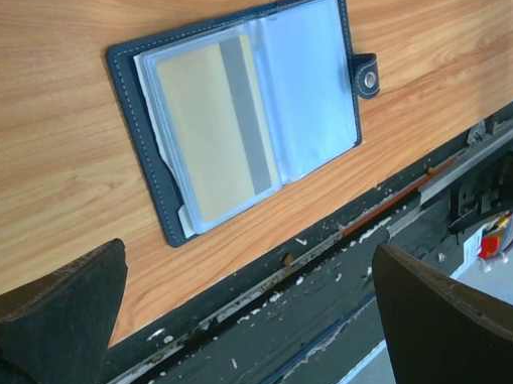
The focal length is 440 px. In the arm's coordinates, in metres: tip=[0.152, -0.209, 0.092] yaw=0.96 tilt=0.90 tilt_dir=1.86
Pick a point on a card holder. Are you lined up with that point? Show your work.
Card holder: pixel (240, 86)
Spot straight below the gripper: (140, 203)
Gap right in the image ≈ 0.052 m
Gap up in the image ≈ 0.057 m
Image right, in the arm's axes = (cos(yaw), sin(yaw)) = (cos(0.96), sin(0.96)) = (0.574, 0.819)
Image up, in the arm's axes = (-sin(yaw), cos(yaw)) = (-0.819, 0.574)
Move = gap right × image right + gap up × image up = 0.052 × (0.574, 0.819) + 0.057 × (-0.819, 0.574) = (-0.017, 0.075) m
Goal = tip + move = (0.152, -0.209) + (-0.017, 0.075) = (0.135, -0.134) m
Distance to move = √((-0.017)² + 0.075²) = 0.077 m
Lined up (within 0.02 m)? 0.077 ≥ 0.02, so no
